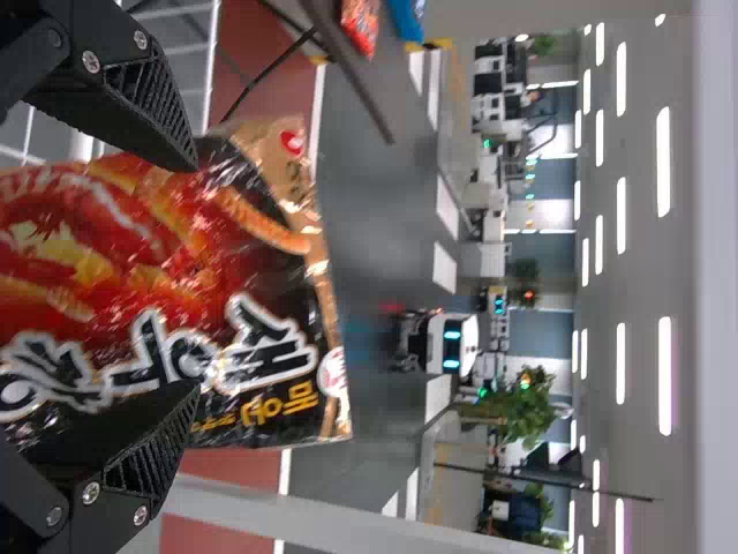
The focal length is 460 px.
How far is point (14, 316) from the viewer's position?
169mm

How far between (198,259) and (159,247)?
1.6 cm

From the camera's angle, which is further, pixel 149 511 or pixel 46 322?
pixel 46 322

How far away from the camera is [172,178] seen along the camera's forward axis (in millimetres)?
198

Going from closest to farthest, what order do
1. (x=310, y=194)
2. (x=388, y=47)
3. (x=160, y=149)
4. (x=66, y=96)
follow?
(x=66, y=96)
(x=160, y=149)
(x=310, y=194)
(x=388, y=47)

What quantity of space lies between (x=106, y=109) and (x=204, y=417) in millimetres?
133

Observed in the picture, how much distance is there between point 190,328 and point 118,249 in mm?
43

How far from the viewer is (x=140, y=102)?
0.119m

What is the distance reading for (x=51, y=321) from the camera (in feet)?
0.565

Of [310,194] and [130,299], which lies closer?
[130,299]

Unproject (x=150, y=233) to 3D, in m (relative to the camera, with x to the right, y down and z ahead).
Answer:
(-0.094, -0.017, 0.190)

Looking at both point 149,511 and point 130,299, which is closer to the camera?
point 149,511

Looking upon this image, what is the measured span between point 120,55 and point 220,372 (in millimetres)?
131

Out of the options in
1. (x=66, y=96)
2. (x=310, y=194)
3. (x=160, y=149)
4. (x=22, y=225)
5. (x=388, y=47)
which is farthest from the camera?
(x=388, y=47)

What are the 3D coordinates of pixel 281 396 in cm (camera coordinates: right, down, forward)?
(-4.3, 5.7, 21.2)

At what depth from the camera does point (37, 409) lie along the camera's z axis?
17.7 cm

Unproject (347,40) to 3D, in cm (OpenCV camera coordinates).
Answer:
(-6.7, -59.1, 114.2)

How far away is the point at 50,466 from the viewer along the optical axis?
100 millimetres

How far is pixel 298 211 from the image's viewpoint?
219 mm

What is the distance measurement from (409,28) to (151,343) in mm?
1659

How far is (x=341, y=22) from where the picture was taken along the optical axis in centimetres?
105.1

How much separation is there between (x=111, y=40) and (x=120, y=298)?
0.354ft

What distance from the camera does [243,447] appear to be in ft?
0.680
